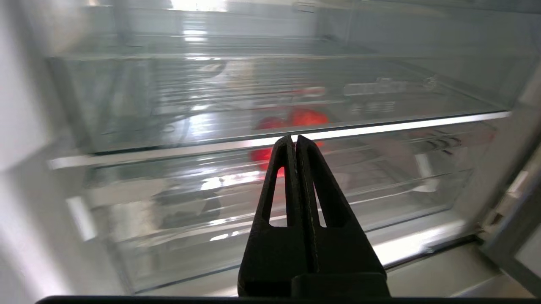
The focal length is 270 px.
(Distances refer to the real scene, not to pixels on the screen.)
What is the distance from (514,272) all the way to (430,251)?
0.095 meters

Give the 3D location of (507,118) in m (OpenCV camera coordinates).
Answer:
(0.263, -0.039, 0.300)

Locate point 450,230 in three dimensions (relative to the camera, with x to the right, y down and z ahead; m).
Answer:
(0.263, 0.113, 0.397)

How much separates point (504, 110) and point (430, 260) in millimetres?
228

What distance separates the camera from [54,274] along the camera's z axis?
0.678ft

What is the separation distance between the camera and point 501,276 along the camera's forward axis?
0.384m

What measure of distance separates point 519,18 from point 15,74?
38.5cm

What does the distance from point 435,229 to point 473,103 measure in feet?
0.622

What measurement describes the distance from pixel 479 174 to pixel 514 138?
0.063 m

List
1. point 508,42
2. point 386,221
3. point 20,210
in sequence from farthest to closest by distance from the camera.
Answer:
point 386,221 → point 508,42 → point 20,210

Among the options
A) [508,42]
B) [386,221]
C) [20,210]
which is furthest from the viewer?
[386,221]

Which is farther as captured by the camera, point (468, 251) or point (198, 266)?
point (468, 251)

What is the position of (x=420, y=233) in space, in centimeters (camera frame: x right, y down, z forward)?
(20.5, 11.1, 37.4)

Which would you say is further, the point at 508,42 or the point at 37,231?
the point at 508,42

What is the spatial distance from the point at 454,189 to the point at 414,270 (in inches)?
4.92

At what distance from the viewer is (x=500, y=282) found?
385 millimetres

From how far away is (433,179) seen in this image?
14.10 inches

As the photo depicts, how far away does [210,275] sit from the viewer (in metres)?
0.283

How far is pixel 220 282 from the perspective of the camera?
28.3cm

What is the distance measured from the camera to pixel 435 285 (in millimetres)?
363

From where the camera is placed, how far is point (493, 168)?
34.0cm

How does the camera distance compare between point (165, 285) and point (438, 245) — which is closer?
point (165, 285)

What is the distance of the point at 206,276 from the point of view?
11.10 inches
